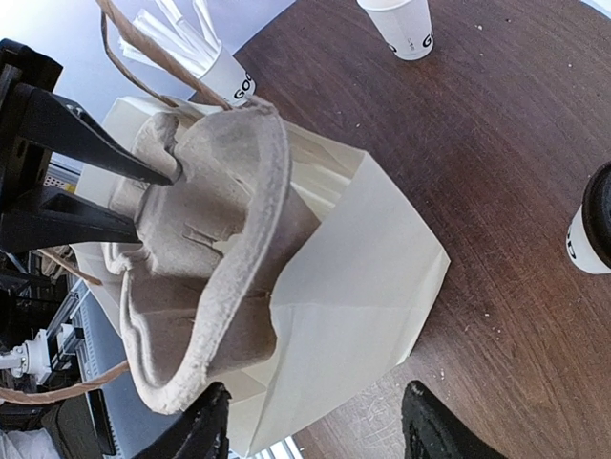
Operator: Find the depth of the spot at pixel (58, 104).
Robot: It's roughly 97 mm from the lens.
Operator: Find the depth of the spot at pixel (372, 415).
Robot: It's roughly 315 mm from the lens.
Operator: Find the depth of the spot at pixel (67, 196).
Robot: It's roughly 143 mm from the lens.
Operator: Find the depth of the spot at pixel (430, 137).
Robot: It's roughly 362 mm from the lens.
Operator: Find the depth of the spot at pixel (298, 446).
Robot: It's roughly 343 mm from the lens.
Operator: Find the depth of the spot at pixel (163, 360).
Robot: It's roughly 98 mm from the lens.
